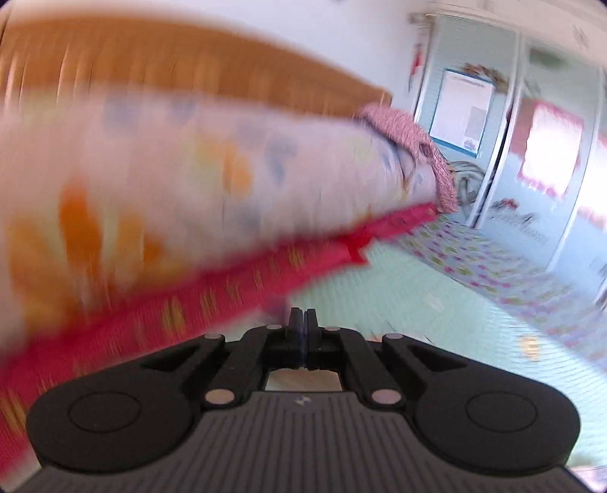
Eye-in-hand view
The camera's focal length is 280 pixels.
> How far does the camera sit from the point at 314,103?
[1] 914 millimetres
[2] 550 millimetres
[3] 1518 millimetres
1
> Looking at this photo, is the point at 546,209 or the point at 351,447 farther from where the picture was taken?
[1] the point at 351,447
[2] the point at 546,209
2
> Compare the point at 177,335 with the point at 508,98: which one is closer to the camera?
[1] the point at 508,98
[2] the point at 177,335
2
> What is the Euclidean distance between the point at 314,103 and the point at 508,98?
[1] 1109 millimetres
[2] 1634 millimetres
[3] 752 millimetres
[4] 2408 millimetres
2
